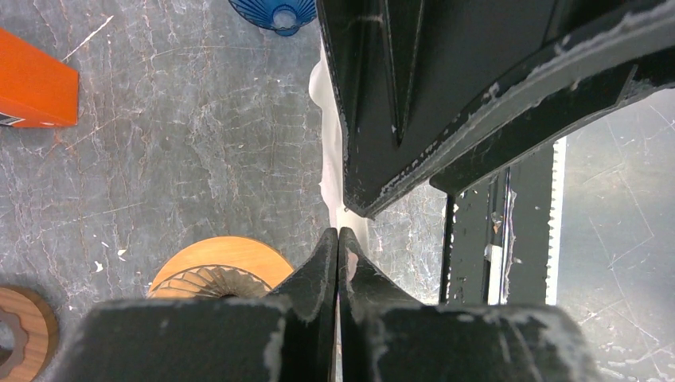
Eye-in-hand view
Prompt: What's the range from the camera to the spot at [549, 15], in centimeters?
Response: 5.7 cm, roughly.

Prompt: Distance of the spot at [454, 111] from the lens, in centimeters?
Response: Approximately 7.8 cm.

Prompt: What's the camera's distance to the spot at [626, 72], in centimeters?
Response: Roughly 9.5 cm from the viewpoint.

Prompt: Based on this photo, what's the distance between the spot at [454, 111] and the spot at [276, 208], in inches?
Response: About 11.7 in.

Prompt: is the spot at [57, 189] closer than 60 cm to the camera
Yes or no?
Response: Yes

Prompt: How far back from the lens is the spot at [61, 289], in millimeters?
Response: Approximately 334 mm.

